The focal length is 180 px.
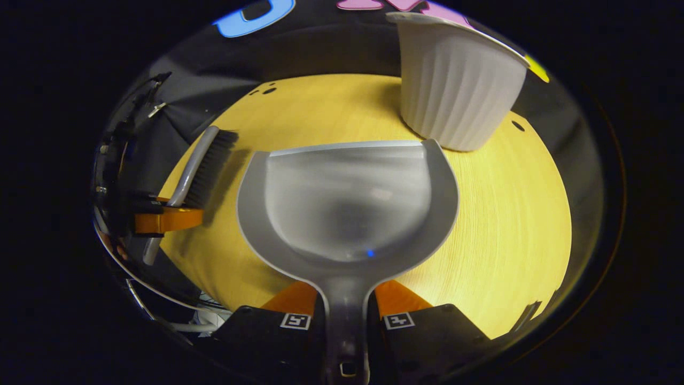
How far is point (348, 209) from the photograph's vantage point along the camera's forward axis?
174 mm

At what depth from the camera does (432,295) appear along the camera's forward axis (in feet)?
0.463

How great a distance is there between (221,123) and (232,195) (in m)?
0.392

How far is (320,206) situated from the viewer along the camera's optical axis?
0.178 meters

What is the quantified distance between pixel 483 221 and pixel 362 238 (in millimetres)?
173

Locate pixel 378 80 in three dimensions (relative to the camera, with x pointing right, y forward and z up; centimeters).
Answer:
(11.8, 43.6, 44.0)

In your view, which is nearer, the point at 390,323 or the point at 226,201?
the point at 390,323

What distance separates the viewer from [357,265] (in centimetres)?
14.2

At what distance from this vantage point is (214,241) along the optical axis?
214 millimetres

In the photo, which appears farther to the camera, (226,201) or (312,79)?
(312,79)

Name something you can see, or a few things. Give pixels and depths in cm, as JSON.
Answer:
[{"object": "ribbed white bin", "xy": [454, 91], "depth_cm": 13.8}]

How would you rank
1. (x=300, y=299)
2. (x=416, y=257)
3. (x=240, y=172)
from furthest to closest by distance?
(x=240, y=172), (x=416, y=257), (x=300, y=299)

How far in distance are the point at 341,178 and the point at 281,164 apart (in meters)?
0.077

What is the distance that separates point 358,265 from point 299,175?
0.417ft

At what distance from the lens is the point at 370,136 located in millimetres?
281

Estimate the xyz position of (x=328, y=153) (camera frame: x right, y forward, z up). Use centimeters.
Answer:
(-1.6, 18.2, 5.4)

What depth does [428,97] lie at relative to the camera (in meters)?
0.177

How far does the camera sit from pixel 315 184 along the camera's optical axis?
0.613 feet
